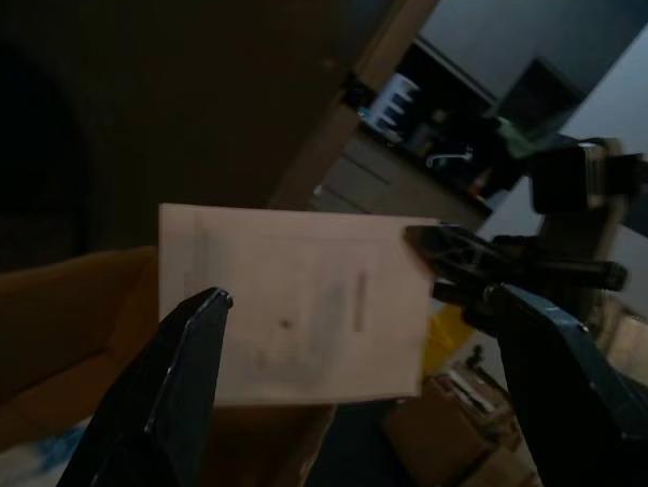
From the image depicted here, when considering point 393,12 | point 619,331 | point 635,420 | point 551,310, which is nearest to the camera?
point 635,420

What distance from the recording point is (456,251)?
225mm

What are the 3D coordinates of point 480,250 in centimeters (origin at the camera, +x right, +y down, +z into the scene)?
(8.0, 0.3, 22.3)

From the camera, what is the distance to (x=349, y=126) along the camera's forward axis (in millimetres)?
709

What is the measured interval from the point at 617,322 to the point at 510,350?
0.162 m

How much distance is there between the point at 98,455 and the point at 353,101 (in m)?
0.694

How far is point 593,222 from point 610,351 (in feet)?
0.220

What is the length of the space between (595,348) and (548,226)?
0.168m

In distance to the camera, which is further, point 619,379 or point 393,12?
point 393,12

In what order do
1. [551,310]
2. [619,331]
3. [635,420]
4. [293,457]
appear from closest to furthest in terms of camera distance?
[635,420]
[551,310]
[619,331]
[293,457]

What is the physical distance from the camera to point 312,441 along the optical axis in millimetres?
339

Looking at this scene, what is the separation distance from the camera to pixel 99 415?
0.229 feet

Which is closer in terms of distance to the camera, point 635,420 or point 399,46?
point 635,420

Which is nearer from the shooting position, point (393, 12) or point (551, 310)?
point (551, 310)

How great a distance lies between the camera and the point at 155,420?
2.65 inches

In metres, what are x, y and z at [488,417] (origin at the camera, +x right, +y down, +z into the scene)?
(0.403, 0.426, 1.066)

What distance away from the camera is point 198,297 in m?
0.100

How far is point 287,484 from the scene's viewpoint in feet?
1.008

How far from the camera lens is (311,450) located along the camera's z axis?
1.003 feet

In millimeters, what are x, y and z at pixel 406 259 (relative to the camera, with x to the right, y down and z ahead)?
(44, 8, 231)

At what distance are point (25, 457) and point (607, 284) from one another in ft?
1.435

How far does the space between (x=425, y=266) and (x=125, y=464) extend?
0.617 feet

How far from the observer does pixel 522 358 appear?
3.67 inches
